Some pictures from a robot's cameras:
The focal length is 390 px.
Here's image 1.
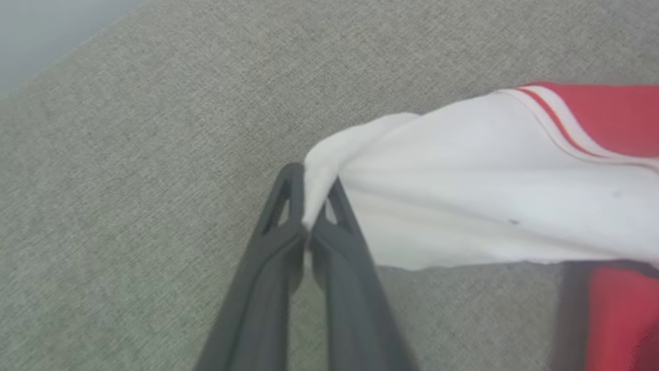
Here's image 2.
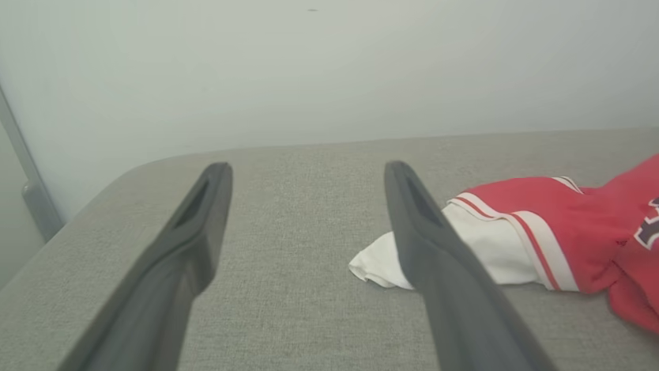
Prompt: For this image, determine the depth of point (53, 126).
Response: ~72.8 cm.

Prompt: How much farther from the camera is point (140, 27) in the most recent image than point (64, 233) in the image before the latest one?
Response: 45.6 cm.

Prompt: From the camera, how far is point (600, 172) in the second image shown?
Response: ~39.6 cm.

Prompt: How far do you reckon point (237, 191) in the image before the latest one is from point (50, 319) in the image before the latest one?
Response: ~8.8 cm.

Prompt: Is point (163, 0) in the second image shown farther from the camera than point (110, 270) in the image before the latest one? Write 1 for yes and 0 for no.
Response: 1

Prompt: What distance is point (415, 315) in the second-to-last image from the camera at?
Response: ~15.3 cm.

